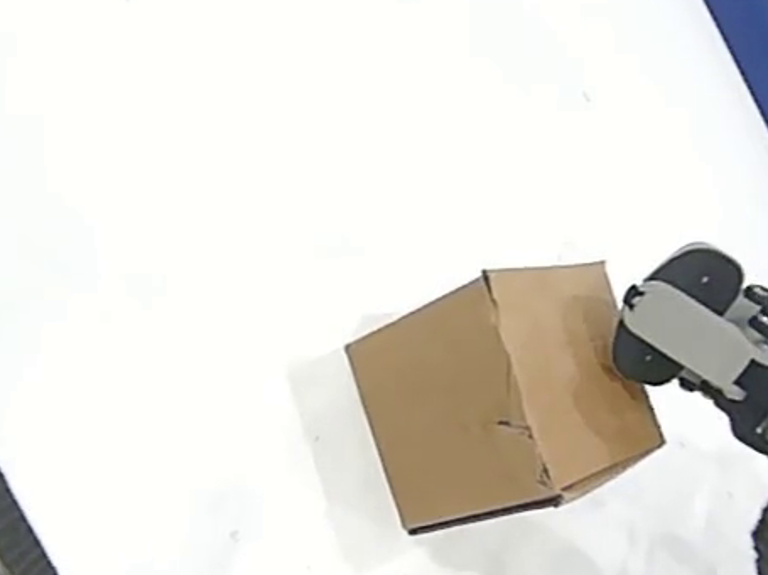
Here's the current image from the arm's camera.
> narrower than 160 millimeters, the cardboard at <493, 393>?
Yes.
